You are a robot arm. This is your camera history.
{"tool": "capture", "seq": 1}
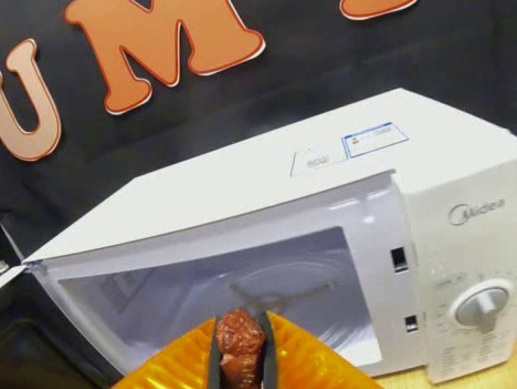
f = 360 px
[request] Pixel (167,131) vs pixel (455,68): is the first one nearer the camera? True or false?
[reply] False.
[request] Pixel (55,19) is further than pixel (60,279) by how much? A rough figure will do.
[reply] 0.25 meters.
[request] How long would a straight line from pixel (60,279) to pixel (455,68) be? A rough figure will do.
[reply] 0.65 meters.
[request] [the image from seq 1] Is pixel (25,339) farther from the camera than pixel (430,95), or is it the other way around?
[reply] Pixel (430,95).
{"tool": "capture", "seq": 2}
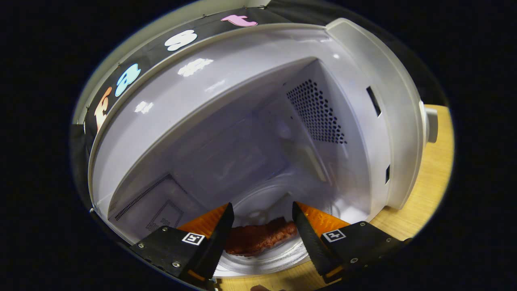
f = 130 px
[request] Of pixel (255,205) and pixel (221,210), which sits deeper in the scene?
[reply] Pixel (255,205).
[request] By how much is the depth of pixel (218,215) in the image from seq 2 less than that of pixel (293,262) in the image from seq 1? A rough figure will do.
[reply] 0.38 meters.
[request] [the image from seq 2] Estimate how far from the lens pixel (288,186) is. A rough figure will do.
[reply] 0.23 meters.
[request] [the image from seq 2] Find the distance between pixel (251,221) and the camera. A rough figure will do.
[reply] 0.19 meters.
